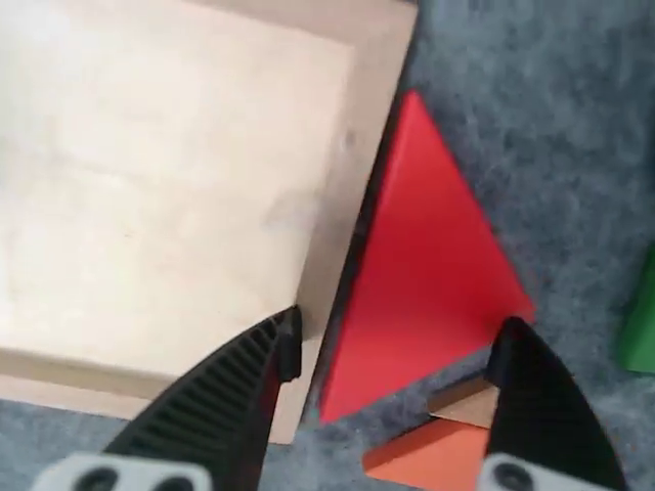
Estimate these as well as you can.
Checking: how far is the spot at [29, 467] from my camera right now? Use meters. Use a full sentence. In this image, the depth of the spot at [29, 467] is roughly 0.158 m.
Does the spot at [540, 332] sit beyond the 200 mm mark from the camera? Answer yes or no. No
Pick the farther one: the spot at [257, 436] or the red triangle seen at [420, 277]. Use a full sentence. Between the spot at [257, 436] and the red triangle seen at [420, 277], the more distant from the lens is the red triangle seen at [420, 277].
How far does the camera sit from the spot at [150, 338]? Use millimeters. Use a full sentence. Seen from the camera, the spot at [150, 338] lies at a depth of 132 mm.
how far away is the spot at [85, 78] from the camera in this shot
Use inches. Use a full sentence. The camera sees the spot at [85, 78] at a depth of 4.0 in.
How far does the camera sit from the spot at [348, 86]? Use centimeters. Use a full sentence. The camera is separated from the spot at [348, 86] by 10.0 cm.
